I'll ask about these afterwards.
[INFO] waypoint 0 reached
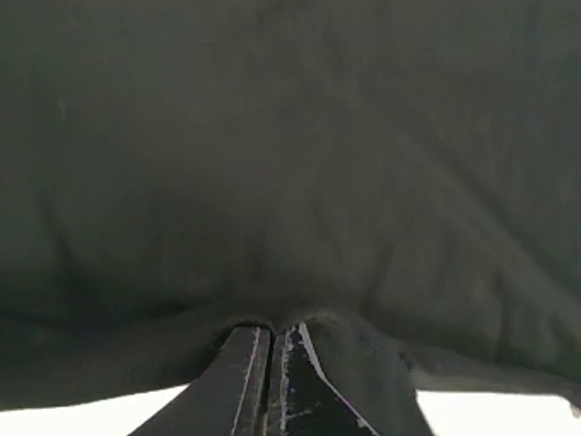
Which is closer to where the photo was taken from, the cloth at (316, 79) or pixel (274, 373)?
Pixel (274, 373).
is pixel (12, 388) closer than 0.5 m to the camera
Yes.
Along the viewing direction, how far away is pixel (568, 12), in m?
About 0.378 m.
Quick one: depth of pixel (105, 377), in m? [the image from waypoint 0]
About 0.271 m.
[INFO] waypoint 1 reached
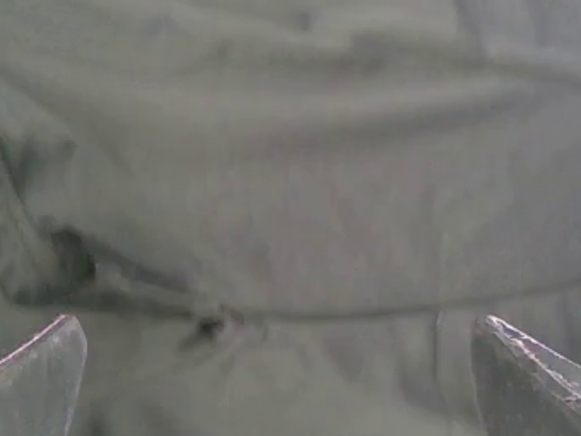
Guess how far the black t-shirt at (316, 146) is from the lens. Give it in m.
About 0.309 m.
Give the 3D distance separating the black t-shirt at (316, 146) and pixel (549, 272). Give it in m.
About 0.170 m.
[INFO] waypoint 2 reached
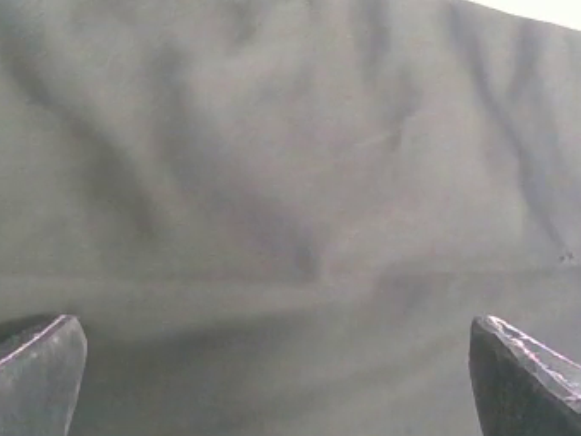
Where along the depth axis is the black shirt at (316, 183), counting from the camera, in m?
About 0.199 m.
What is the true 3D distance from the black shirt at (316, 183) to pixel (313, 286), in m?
About 0.030 m.
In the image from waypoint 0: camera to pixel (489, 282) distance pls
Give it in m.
About 0.369 m.
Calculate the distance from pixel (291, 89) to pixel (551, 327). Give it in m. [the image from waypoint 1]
About 0.208 m.
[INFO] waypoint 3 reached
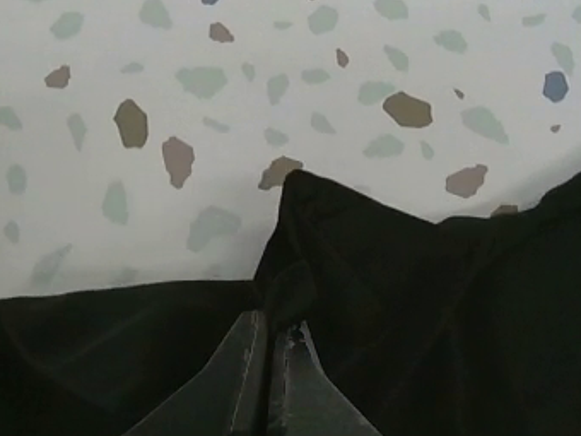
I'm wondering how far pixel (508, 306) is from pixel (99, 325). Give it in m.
About 0.147 m.
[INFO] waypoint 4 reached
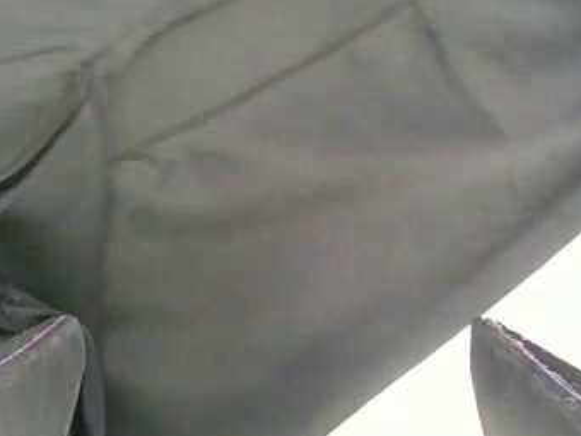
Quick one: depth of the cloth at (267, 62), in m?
About 0.201 m.
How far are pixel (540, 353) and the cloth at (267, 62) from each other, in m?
About 0.121 m.
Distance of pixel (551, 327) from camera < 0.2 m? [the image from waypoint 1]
No.
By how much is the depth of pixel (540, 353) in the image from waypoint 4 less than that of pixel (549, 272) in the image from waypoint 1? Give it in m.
0.266 m.
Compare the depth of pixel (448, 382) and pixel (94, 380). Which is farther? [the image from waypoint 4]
Pixel (448, 382).
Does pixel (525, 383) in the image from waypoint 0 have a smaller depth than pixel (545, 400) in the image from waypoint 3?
No.
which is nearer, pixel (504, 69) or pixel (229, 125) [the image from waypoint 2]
Pixel (229, 125).
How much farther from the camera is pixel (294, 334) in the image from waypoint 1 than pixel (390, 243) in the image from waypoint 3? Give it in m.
0.056 m.
